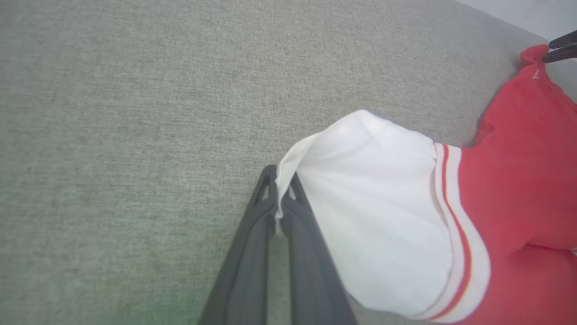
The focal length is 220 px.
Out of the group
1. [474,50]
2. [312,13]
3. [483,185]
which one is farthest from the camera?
[474,50]

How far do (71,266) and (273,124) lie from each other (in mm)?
116

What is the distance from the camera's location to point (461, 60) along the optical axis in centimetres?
22.2

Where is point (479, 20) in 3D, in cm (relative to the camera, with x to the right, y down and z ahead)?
(26.9, -19.0, 29.6)

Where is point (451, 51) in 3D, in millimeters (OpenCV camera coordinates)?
(169, -107, 224)

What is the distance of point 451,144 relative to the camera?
0.543ft

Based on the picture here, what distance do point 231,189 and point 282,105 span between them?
0.062 metres

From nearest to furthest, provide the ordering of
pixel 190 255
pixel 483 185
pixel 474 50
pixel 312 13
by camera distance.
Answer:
pixel 190 255 < pixel 483 185 < pixel 312 13 < pixel 474 50

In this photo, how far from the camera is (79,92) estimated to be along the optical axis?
0.114m

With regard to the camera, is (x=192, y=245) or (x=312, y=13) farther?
(x=312, y=13)

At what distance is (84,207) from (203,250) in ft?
0.186

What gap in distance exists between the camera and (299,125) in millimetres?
139

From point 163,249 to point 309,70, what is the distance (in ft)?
0.463

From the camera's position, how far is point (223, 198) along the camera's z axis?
4.40 inches

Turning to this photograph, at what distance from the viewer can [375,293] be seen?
10.8 cm

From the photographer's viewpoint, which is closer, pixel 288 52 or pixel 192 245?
pixel 192 245

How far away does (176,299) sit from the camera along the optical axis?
93 mm

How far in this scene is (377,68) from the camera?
7.11 inches

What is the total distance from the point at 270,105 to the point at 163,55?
0.074 meters

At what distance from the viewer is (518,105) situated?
0.205 metres

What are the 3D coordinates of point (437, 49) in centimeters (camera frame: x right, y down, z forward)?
(15.0, -10.6, 21.8)

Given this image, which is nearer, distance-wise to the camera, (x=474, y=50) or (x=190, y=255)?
(x=190, y=255)

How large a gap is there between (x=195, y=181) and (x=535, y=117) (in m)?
0.292
